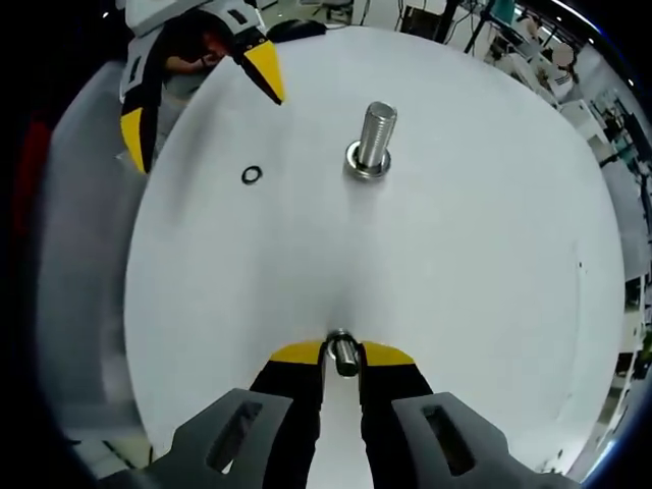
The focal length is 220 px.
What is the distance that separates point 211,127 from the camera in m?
0.181

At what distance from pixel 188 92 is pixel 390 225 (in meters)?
0.337

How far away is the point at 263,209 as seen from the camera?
16.0cm

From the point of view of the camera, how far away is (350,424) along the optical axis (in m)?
0.124

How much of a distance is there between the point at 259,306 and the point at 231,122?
187 millimetres

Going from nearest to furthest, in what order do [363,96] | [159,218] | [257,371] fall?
1. [257,371]
2. [159,218]
3. [363,96]

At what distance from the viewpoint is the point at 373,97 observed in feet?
0.633

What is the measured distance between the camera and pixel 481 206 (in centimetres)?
16.7

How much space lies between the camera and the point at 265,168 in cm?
16.8

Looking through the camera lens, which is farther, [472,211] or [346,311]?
[472,211]

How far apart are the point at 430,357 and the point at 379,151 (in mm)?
155

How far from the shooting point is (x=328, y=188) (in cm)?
16.5

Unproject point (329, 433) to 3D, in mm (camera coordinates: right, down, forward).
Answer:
(-3, 142, 122)

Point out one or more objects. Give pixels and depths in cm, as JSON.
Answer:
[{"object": "small bolt", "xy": [340, 344], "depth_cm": 12.7}]

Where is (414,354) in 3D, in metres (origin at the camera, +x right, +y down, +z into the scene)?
(0.059, 0.077, 0.138)

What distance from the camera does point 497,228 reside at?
162 millimetres

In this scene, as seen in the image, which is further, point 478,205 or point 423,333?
point 478,205

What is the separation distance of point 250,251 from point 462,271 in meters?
0.167
